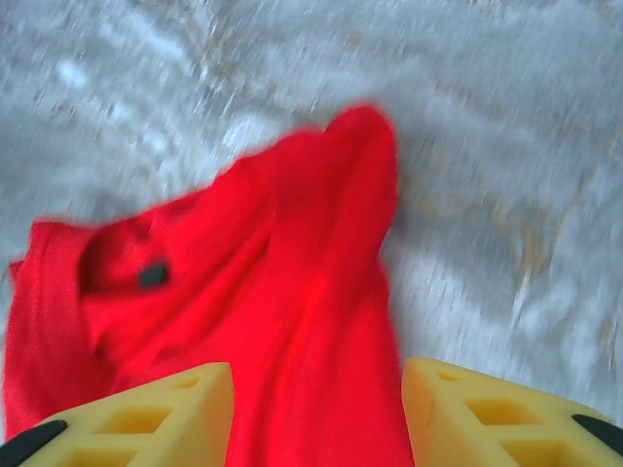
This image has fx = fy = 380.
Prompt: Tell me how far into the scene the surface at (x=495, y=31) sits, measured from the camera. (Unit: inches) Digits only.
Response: 6.4

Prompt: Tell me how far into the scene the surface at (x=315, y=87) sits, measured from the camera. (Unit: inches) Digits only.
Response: 7.5

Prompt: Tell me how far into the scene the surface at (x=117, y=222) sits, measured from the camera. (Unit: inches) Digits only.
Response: 8.4

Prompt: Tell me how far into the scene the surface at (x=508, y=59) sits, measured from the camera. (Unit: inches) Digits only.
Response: 6.3

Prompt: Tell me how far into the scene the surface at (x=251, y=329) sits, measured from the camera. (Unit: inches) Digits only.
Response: 6.8

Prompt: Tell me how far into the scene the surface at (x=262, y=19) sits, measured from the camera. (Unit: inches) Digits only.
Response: 8.0

